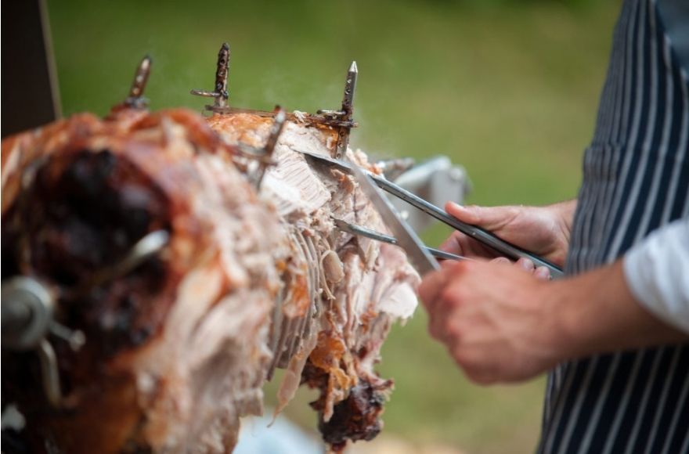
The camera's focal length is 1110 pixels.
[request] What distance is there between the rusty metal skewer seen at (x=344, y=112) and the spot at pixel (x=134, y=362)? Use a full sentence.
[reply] Measured in 3D, the distance from the rusty metal skewer seen at (x=344, y=112) to the spot at pixel (x=134, y=362) is 354 millimetres.
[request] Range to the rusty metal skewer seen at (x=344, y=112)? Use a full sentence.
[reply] As far as I can tell, the rusty metal skewer seen at (x=344, y=112) is 961 millimetres from the camera.
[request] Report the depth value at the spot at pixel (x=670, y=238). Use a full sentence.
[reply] The spot at pixel (x=670, y=238) has a depth from the camera of 675 millimetres.
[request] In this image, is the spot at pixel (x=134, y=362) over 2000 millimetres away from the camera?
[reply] No.
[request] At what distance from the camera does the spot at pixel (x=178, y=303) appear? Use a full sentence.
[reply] The spot at pixel (x=178, y=303) has a depth from the camera of 689 millimetres.
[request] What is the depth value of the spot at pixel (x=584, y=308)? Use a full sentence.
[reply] The distance between the lens and the spot at pixel (x=584, y=308) is 690 millimetres.
